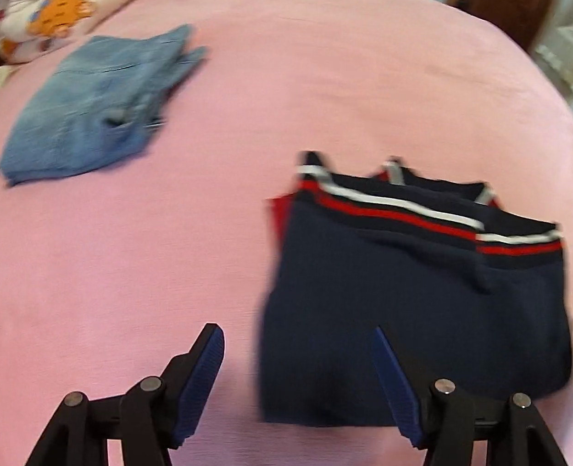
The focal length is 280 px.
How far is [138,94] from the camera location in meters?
0.241

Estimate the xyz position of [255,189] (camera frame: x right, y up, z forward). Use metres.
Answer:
(-0.025, 0.035, 0.226)

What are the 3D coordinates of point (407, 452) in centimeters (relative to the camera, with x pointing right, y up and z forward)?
(7.9, -14.2, 13.0)

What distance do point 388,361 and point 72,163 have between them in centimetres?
32.8

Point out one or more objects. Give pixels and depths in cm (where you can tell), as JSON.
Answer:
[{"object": "pillows", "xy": [62, 7]}, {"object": "pink bed", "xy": [296, 85], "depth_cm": 30.1}]

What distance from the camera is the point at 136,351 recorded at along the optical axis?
0.165m

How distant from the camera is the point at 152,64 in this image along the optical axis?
0.266 m

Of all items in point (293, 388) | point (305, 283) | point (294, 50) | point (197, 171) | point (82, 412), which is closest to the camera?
point (82, 412)

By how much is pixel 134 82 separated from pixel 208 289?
0.821ft

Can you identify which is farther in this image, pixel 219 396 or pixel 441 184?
pixel 441 184

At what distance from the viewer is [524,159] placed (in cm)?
28.9

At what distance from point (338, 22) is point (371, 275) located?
0.520 m

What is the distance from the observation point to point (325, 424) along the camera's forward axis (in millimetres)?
145

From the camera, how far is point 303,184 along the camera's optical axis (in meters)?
0.226

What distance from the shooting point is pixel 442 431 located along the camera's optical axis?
4.8 centimetres

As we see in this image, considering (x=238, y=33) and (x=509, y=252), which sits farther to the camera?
(x=238, y=33)

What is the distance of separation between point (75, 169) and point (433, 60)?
0.576 meters

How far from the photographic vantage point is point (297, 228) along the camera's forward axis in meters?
0.209
